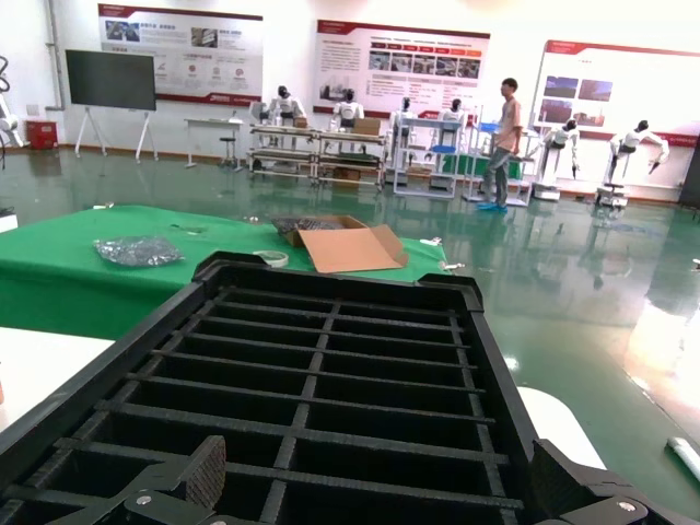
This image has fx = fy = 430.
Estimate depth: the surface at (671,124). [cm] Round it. 628 cm.
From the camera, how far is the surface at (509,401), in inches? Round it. 13 in.
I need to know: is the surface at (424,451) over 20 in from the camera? No.
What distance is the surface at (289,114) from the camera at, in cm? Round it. 651 cm.
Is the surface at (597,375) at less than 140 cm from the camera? No.
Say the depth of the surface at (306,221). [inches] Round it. 52 in.
